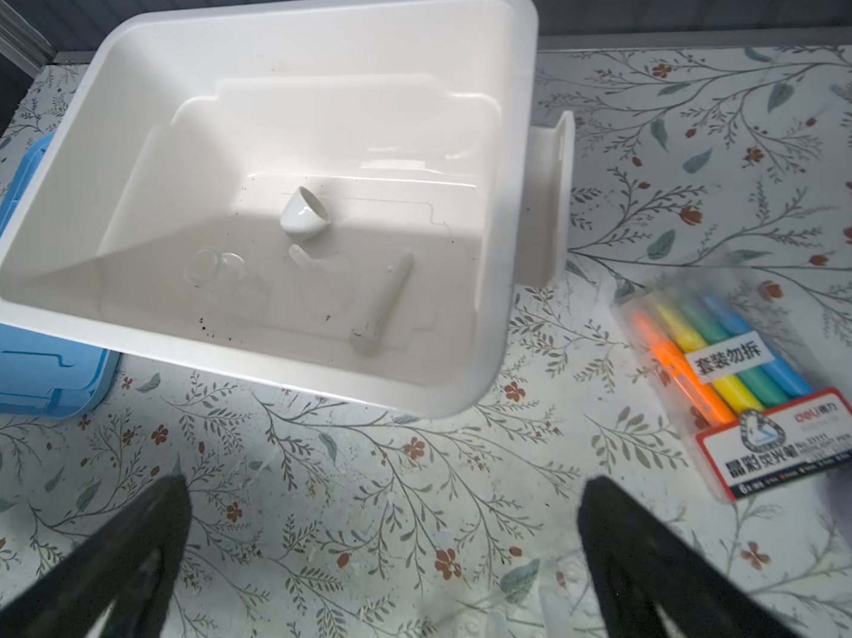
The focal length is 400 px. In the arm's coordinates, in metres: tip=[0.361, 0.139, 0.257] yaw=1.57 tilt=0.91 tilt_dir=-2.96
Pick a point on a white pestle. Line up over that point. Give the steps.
White pestle: at (368, 330)
Where the gripper would land: (453, 473)
Error right in the image ≈ -0.069 m
Error up in the image ≈ 0.111 m
Image right, in the arm's axes = (cos(yaw), sin(yaw)) = (cos(1.57), sin(1.57)) = (0.001, 1.000)
Image up, in the arm's axes = (-sin(yaw), cos(yaw)) = (-1.000, 0.001)
Move = error right × image right + error up × image up = -0.069 × (0.001, 1.000) + 0.111 × (-1.000, 0.001) = (-0.111, -0.069) m
New position = tip + move = (0.361, 0.139) + (-0.111, -0.069) = (0.250, 0.070) m
Distance to move = √((-0.111)² + (-0.069)²) = 0.131 m
Lined up before the move (within 0.02 m)? 0.131 ≥ 0.02, so no
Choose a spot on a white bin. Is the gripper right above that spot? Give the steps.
White bin: at (364, 97)
Where the gripper would land: (453, 473)
Error right in the image ≈ -0.044 m
Error up in the image ≈ 0.260 m
Image right, in the arm's axes = (cos(yaw), sin(yaw)) = (cos(1.57), sin(1.57)) = (0.001, 1.000)
Image up, in the arm's axes = (-sin(yaw), cos(yaw)) = (-1.000, 0.001)
Move = error right × image right + error up × image up = -0.044 × (0.001, 1.000) + 0.260 × (-1.000, 0.001) = (-0.260, -0.044) m
New position = tip + move = (0.361, 0.139) + (-0.260, -0.044) = (0.101, 0.095) m
Distance to move = √((-0.260)² + (-0.044)²) = 0.264 m
Lined up (within 0.02 m)? 0.264 ≥ 0.02, so no
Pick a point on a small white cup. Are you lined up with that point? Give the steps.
Small white cup: at (304, 220)
Where the gripper would land: (453, 473)
Error right in the image ≈ -0.123 m
Error up in the image ≈ 0.205 m
Image right, in the arm's axes = (cos(yaw), sin(yaw)) = (cos(1.57), sin(1.57)) = (0.001, 1.000)
Image up, in the arm's axes = (-sin(yaw), cos(yaw)) = (-1.000, 0.001)
Move = error right × image right + error up × image up = -0.123 × (0.001, 1.000) + 0.205 × (-1.000, 0.001) = (-0.205, -0.123) m
New position = tip + move = (0.361, 0.139) + (-0.205, -0.123) = (0.156, 0.016) m
Distance to move = √((-0.205)² + (-0.123)²) = 0.239 m
Lined up (within 0.02 m)? 0.239 ≥ 0.02, so no
